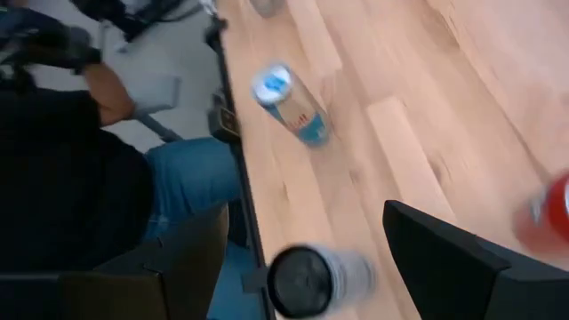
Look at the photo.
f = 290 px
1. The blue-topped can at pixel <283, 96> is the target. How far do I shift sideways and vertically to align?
left: 1.0 cm / up: 1.3 cm
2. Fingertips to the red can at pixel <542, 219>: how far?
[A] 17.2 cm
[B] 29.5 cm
[B]
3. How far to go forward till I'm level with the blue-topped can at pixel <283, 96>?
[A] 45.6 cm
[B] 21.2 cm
[B]
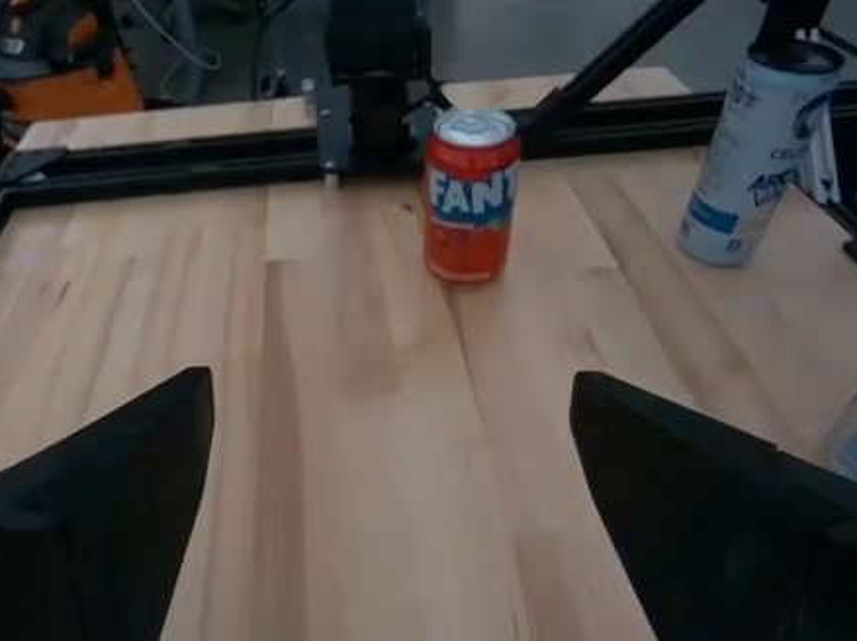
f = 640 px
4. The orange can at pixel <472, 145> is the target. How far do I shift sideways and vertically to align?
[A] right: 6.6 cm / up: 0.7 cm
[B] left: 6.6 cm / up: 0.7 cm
[A]
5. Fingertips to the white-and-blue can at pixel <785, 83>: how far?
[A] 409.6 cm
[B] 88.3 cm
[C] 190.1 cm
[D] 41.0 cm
[D]
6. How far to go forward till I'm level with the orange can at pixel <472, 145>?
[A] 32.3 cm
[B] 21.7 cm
[A]
